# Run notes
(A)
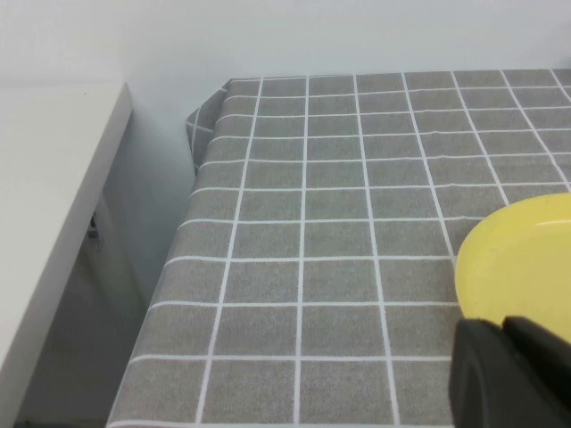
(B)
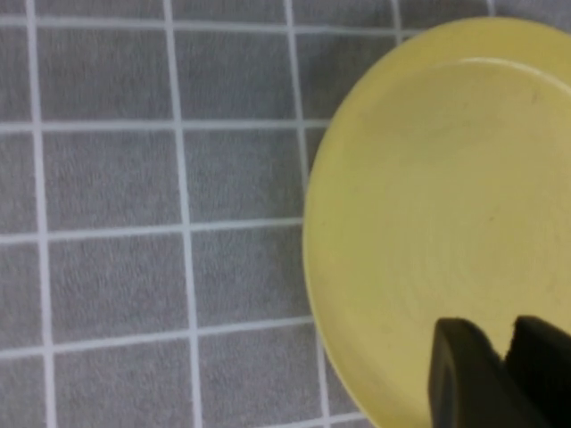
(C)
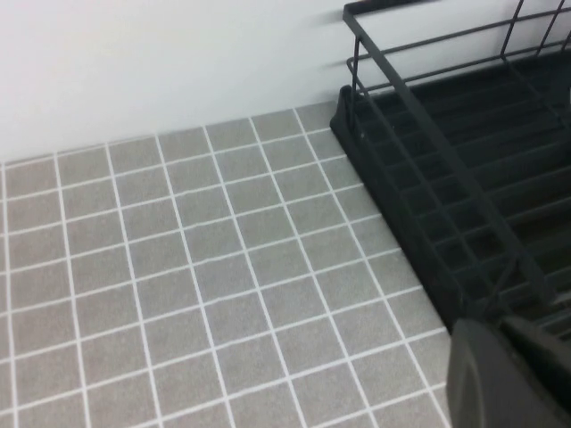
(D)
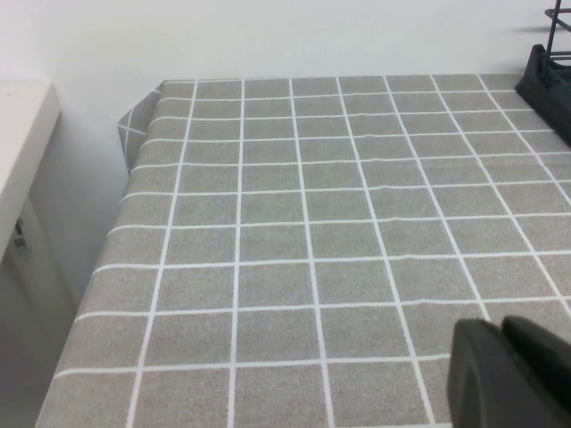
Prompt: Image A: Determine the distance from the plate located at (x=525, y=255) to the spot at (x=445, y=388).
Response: 11.9cm

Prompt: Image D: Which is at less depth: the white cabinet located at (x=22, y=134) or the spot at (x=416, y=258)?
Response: the spot at (x=416, y=258)

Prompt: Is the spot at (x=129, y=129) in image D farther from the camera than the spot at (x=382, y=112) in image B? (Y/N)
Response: Y

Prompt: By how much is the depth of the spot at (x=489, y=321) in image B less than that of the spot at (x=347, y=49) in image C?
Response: 30.4cm

